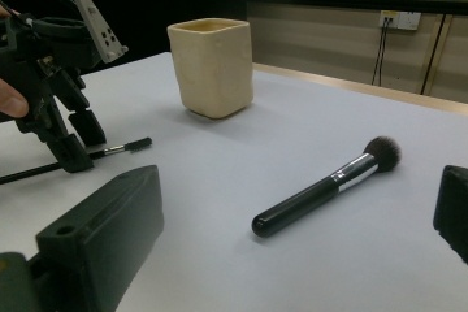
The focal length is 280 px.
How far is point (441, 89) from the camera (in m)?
1.350
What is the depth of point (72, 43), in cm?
23.4
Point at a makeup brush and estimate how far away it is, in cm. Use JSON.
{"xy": [378, 159], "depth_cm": 26.2}
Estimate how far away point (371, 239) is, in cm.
20.5
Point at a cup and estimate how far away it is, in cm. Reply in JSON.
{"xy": [211, 43], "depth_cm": 31.0}
